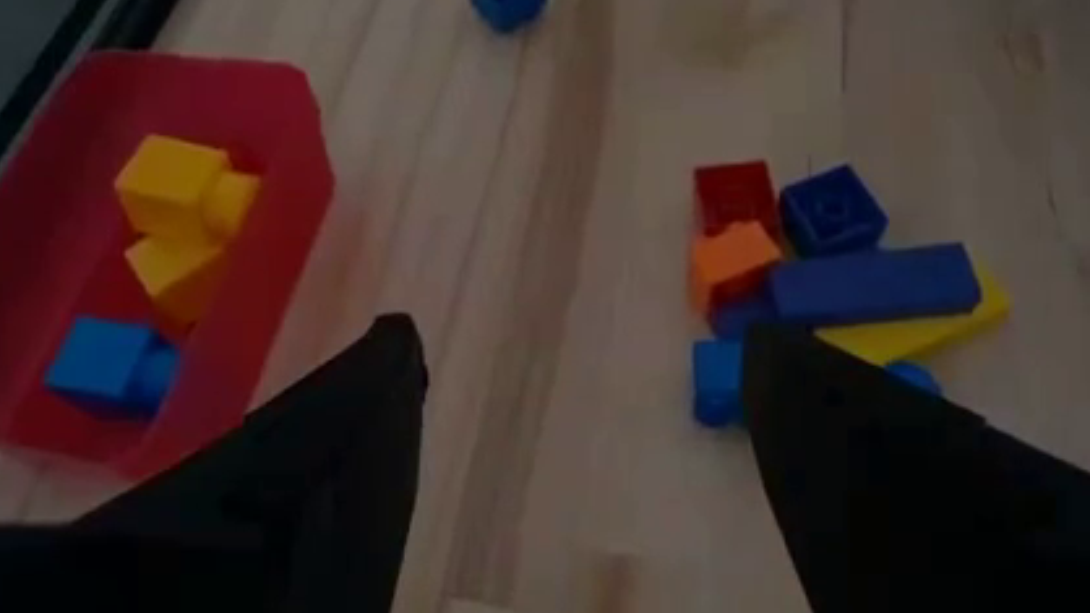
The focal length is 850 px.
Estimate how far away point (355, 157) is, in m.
0.433
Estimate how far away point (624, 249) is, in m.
0.382
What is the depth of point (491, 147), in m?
0.424
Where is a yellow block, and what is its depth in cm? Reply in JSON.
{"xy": [893, 340], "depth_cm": 32.5}
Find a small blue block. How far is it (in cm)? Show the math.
Location: (835, 220)
Endpoints: (787, 231), (875, 199)
Span in the image = sqrt((875 - 787)^2 + (231 - 199)^2) = 94 px
True span ≈ 3.9 cm
Depth = focal length * true span / span in the image = 850 * 3.9 / 94 = 35.3 cm
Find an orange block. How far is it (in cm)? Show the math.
Location: (736, 256)
Endpoints: (688, 283), (771, 239)
Span in the image = sqrt((771 - 688)^2 + (283 - 239)^2) = 94 px
True span ≈ 3.7 cm
Depth = focal length * true span / span in the image = 850 * 3.7 / 94 = 33.5 cm
